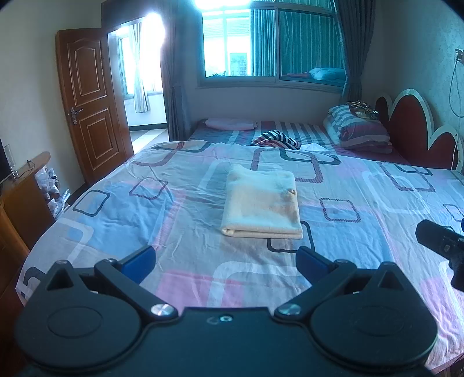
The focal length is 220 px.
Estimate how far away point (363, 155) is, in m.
1.431
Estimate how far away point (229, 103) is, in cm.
217.2
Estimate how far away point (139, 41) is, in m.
3.052
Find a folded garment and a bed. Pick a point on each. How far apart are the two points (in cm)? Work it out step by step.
Folded garment: pixel (260, 203), depth ~ 52.6 cm
Bed: pixel (116, 208), depth ~ 53.8 cm
Offset in the image plane ~ 38.8 cm
Depth offset = 53.8 - 52.6 = 1.2 cm
Distance = sqrt(offset in the image plane**2 + depth offset**2) = sqrt(38.8**2 + 1.2**2) = 38.8 cm
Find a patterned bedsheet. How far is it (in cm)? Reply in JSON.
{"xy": [362, 191], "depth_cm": 60.4}
